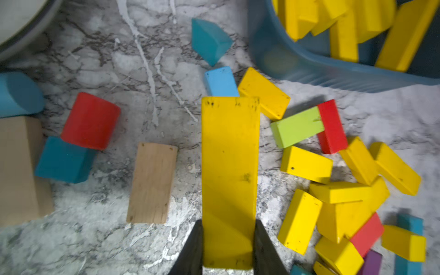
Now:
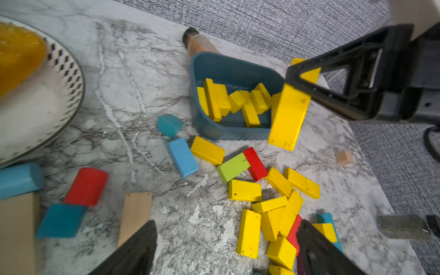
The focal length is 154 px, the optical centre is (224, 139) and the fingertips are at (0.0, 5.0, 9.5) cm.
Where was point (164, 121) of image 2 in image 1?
[204, 32]
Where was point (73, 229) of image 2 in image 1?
[78, 174]
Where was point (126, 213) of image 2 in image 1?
[139, 169]
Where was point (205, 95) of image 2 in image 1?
out of view
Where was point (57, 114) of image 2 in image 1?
out of view
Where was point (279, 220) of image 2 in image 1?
[349, 219]
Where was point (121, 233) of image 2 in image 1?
[132, 194]
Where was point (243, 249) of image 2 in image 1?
[289, 241]
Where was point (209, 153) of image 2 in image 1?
[264, 99]
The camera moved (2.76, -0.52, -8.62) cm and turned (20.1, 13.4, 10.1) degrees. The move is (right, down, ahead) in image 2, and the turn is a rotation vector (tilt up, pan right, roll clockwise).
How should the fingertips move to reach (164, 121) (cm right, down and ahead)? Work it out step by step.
Match in image 1: (204, 32)
Lens distortion: small, but non-square pixels can throw off triangulation
Depth ≈ 23.0 cm
Right of the camera = (x - centre x) × depth / focal length = (164 - 224) × 23.0 / 154 = -9.0 cm
Down from the camera = (y - centre y) × depth / focal length = (121 - 139) × 23.0 / 154 = -2.7 cm
From the fingertips = (right, down, depth) - fingertips = (-9.0, -2.7, 23.0) - (0.0, 5.0, 9.5) = (-9.0, -7.7, 13.5) cm
Would closing now pinch that exact spot? no
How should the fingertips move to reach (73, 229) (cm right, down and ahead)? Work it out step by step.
Match in image 1: (78, 174)
Lens distortion: small
With the camera's turn undone = (78, 174) rotated by (-20.1, -13.4, -10.1) degrees = (-48, 317)
Shift in x = -48 - 73 = -121 px
Pixels from centre = -48 - 224 = -272 px
Depth = (focal length × move right - pixels from centre × move ahead) / shift = (154 × 2.76 - (-272) × (-8.62)) / (-121) = (425.04 - 2344.64) / (-121) = -1919.6 / (-121) = 15.9 cm
Right of the camera ≈ -15.7 cm
Down from the camera ≈ 8.7 cm
From the fingertips = (right, down, depth) - fingertips = (-15.7, 8.7, 15.9) - (0.0, 5.0, 9.5) = (-15.7, 3.7, 6.4) cm
Would closing now pinch that exact spot? no
